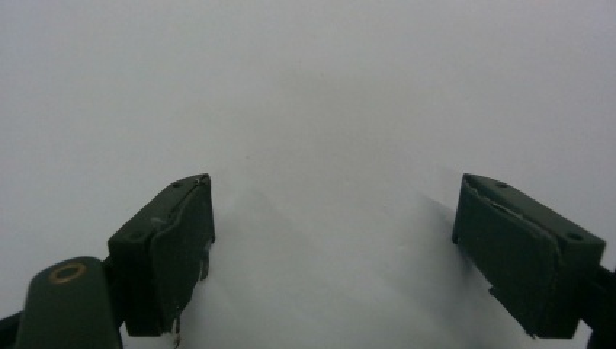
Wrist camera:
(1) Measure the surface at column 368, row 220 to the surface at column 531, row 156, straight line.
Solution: Around 8.2 cm.
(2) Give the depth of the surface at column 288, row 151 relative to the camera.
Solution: Maybe 14.0 cm.
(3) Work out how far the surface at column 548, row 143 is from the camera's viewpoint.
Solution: Roughly 14.6 cm from the viewpoint.
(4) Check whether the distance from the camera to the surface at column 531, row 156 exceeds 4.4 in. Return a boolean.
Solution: True
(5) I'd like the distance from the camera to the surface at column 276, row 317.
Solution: The surface at column 276, row 317 sits about 11.6 cm away.
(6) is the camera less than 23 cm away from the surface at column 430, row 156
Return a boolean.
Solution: True
